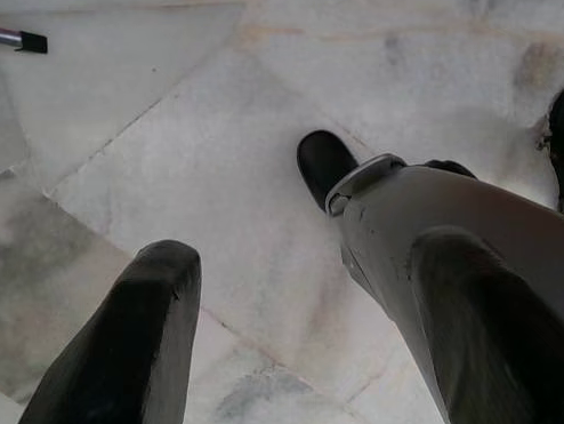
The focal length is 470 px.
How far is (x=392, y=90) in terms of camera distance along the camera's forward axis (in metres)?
0.620

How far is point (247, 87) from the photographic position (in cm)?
61.6

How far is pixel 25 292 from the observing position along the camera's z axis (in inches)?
26.02

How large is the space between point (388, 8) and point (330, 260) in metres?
0.337

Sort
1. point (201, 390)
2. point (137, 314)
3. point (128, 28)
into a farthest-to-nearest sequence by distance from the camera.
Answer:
point (201, 390), point (128, 28), point (137, 314)

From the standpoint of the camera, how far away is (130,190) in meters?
0.636

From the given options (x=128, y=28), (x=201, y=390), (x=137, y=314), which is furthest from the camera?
(x=201, y=390)

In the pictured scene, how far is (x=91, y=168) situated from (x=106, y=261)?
13.1cm

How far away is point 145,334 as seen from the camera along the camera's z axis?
2.49 inches

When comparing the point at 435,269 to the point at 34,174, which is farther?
the point at 34,174

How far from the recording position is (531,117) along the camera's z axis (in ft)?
2.059

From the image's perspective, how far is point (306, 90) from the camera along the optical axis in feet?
2.027

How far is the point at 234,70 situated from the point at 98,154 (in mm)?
215

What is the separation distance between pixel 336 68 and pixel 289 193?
175mm

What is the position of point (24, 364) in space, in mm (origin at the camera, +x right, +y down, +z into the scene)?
(-387, 229, 682)

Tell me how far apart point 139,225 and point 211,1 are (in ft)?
1.015

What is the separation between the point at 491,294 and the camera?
0.073 meters

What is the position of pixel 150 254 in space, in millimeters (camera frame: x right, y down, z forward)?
(-26, 8, 91)

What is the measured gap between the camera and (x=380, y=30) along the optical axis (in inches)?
23.95

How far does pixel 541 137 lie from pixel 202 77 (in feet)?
1.505

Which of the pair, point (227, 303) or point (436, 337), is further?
point (227, 303)

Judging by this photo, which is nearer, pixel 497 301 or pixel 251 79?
pixel 497 301

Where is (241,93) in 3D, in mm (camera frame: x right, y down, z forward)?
(-53, -155, 617)
